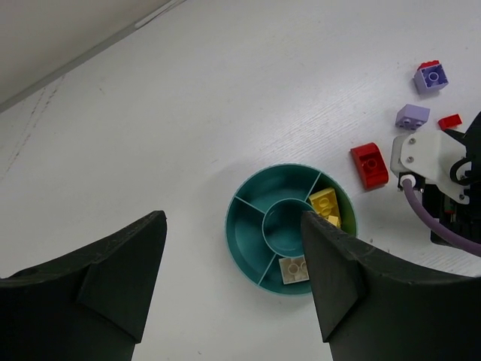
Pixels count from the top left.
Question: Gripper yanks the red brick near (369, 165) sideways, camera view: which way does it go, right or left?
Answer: left

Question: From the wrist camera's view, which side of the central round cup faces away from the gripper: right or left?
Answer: right

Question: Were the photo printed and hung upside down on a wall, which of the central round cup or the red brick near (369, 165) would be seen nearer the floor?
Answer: the red brick

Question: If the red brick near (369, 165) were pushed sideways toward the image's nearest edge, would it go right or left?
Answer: right

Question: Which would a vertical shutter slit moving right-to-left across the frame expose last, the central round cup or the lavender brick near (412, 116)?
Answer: the central round cup

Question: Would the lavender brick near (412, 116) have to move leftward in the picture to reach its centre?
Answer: yes

